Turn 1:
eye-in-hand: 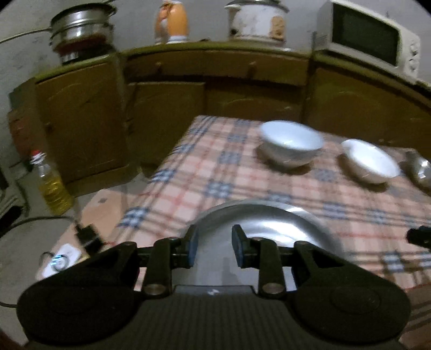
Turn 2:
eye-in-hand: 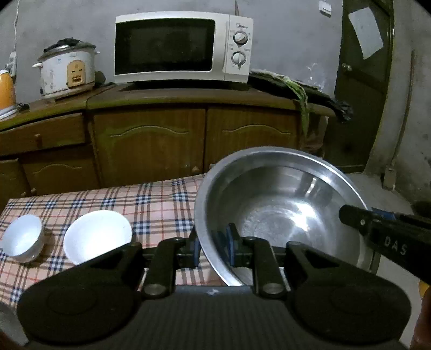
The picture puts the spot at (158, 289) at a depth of 6 cm.
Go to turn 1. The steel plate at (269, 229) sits 24 cm from the camera.
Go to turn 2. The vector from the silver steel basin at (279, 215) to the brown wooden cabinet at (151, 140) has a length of 53 cm.
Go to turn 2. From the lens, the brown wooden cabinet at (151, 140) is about 62 cm away.
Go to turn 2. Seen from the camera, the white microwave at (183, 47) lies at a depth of 54 cm.
